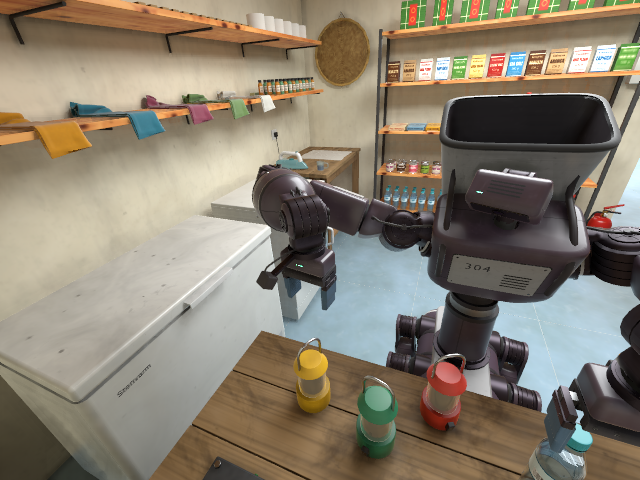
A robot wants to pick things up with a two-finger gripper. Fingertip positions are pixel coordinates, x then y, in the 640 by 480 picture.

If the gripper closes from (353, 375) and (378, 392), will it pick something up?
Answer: No

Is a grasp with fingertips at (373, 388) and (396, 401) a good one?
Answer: No

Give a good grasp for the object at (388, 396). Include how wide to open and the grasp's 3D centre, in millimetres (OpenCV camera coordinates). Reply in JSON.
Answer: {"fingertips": [[356, 393], [374, 374]], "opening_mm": 55, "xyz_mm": [86, 272, 556]}

